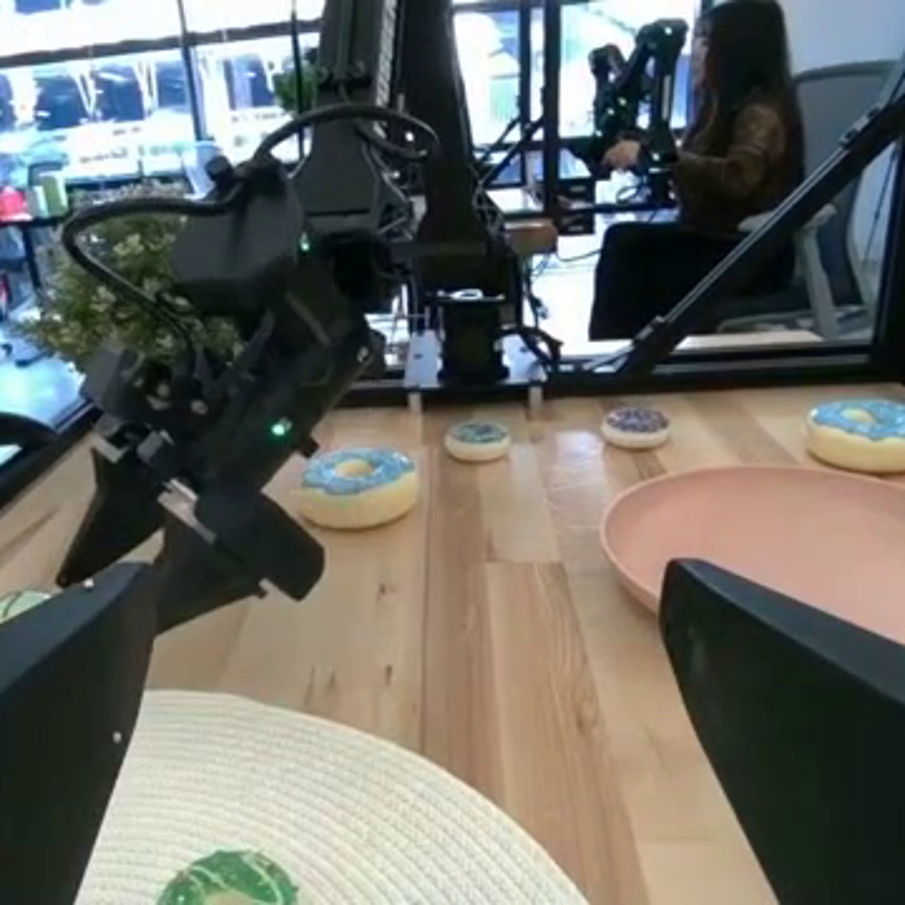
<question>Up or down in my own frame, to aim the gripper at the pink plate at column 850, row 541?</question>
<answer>down</answer>
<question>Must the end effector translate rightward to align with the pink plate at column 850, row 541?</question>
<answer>yes</answer>
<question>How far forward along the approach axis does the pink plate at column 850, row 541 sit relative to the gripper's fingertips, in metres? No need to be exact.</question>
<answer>0.30 m</answer>
